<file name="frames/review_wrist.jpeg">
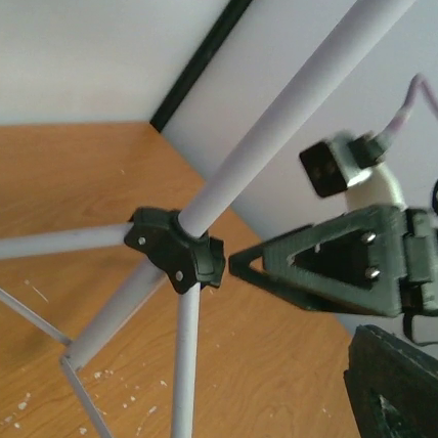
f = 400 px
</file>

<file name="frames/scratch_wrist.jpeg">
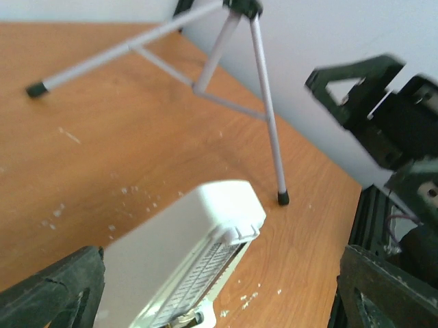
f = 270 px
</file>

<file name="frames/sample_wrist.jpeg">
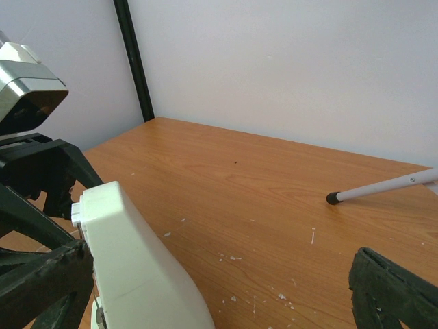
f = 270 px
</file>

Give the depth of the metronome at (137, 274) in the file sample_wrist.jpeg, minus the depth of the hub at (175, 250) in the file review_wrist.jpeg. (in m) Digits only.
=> -0.073
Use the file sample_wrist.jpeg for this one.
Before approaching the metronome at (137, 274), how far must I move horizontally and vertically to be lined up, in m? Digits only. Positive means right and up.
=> [-0.053, -0.066]
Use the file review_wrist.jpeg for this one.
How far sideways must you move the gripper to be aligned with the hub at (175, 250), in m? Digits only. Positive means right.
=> 0.005
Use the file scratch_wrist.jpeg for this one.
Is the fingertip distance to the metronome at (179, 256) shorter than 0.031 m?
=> no
